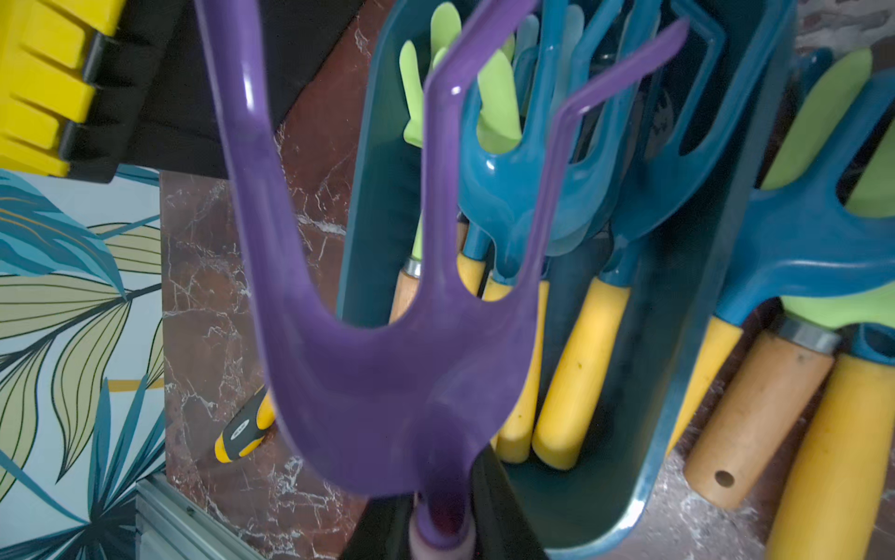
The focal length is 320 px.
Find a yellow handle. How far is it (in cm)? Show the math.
Location: (573, 395)
Edge pixels: (549, 465), (610, 285)
Size in the image = √((610 − 549)² + (465 − 285)²) = 190 px
Real size ≈ 9.8 cm
Depth = focal length × real size ÷ size in the image = 320 × 9.8 ÷ 190 = 16.5 cm
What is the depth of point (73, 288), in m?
0.396
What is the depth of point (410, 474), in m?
0.075
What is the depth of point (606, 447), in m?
0.161
